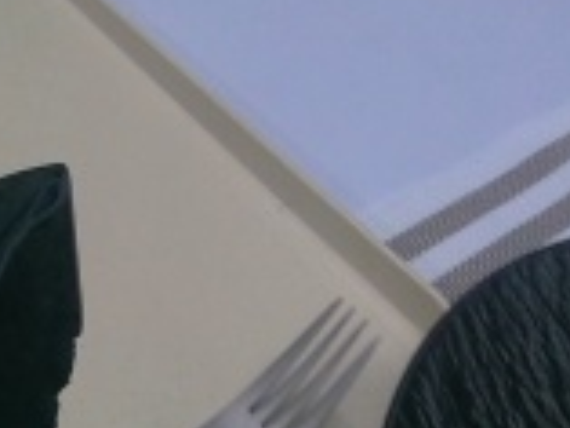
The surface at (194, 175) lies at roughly 11.7in from the camera.
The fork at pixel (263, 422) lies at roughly 8.8in from the camera.
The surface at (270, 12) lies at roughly 15.5in from the camera.
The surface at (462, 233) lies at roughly 11.1in from the camera.
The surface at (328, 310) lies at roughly 9.9in from the camera.
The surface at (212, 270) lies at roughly 10.4in from the camera.
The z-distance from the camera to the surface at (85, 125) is 12.6in.
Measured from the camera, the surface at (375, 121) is 13.0in away.
